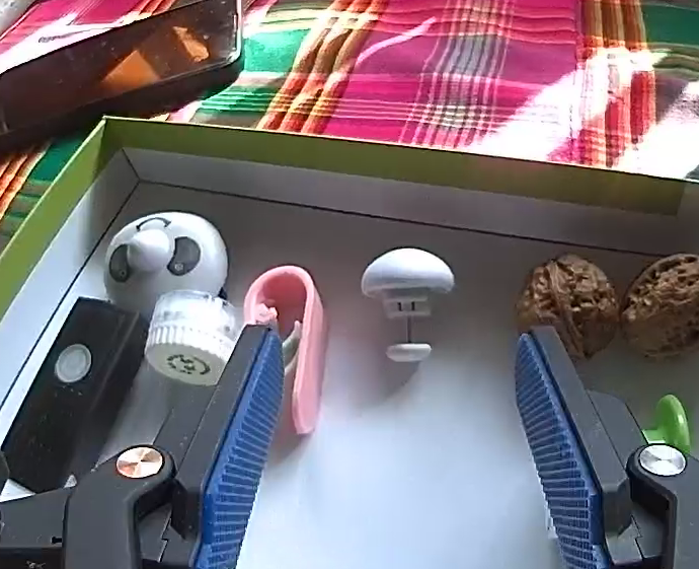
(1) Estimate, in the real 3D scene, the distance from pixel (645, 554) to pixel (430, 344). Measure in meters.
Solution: 0.116 m
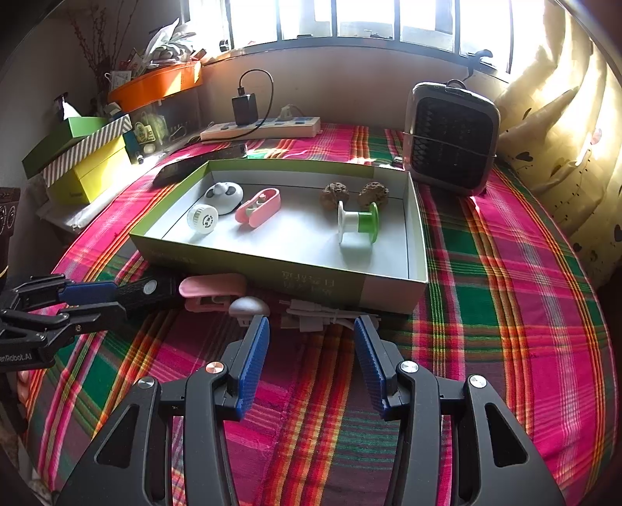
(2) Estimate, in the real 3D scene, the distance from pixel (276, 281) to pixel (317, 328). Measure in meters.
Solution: 0.040 m
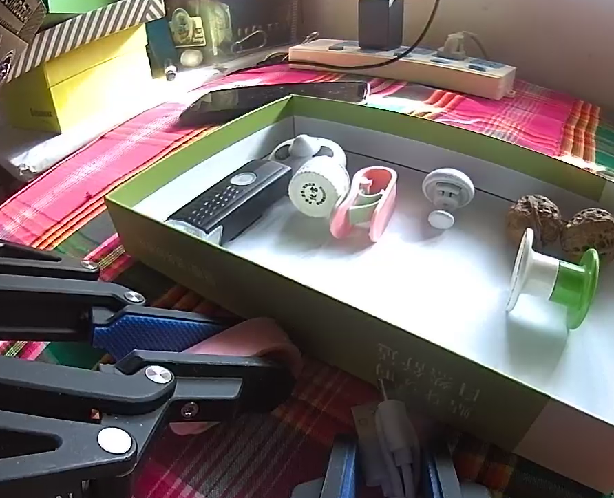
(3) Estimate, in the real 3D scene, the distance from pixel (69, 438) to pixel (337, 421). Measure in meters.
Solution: 0.088 m
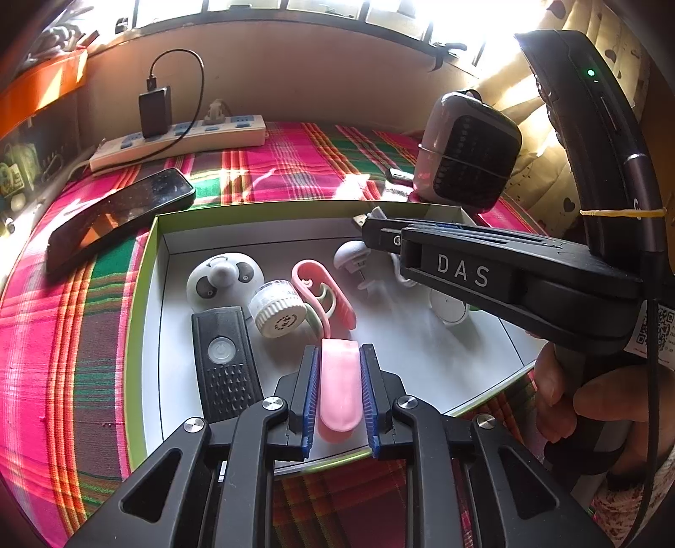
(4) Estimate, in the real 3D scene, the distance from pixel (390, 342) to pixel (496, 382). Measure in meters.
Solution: 0.083 m
